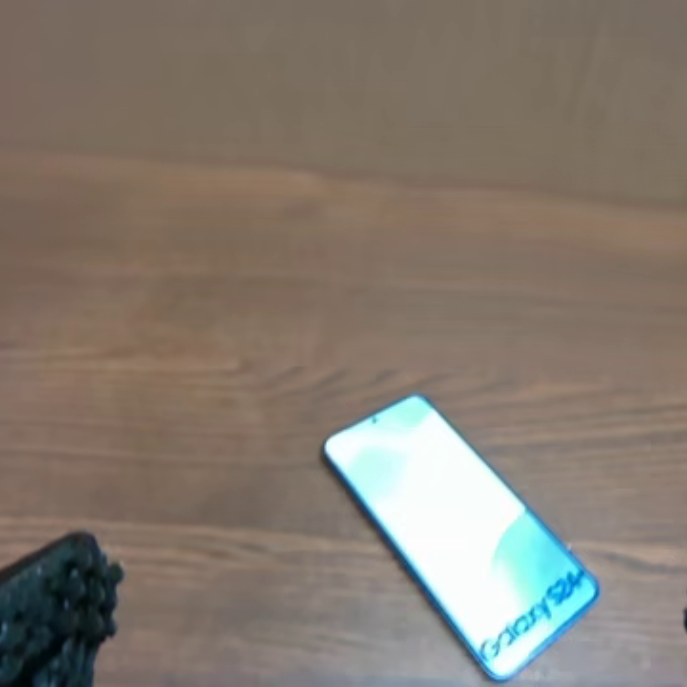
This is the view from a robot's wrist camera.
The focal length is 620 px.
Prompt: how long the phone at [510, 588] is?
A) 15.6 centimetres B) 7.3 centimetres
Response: A) 15.6 centimetres

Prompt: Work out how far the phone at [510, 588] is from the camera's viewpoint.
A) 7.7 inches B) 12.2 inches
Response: B) 12.2 inches

